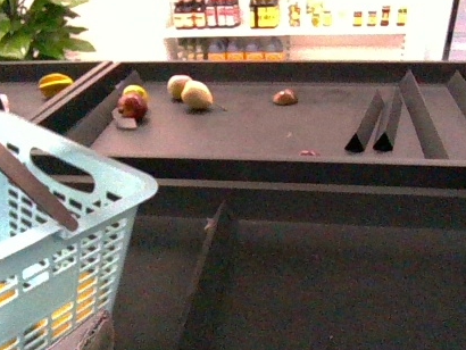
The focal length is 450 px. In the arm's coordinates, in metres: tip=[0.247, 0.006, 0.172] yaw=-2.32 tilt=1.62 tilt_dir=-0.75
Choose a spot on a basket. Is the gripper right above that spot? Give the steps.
Basket: pixel (2, 281)
Going straight down, the gripper lands: below the image
Error right in the image ≈ -0.188 m
Error up in the image ≈ 0.177 m
Image right, in the arm's axes = (cos(yaw), sin(yaw)) = (cos(-2.32), sin(-2.32)) = (-0.681, -0.732)
Image up, in the arm's axes = (-sin(yaw), cos(yaw)) = (0.732, -0.681)
Move = error right × image right + error up × image up = -0.188 × (-0.681, -0.732) + 0.177 × (0.732, -0.681) = (0.258, 0.017) m
New position = tip + move = (0.247, 0.006) + (0.258, 0.017) = (0.505, 0.023) m
Length of the move = √(0.258² + 0.017²) = 0.259 m
Lined up (within 0.02 m)? 0.259 ≥ 0.02, so no
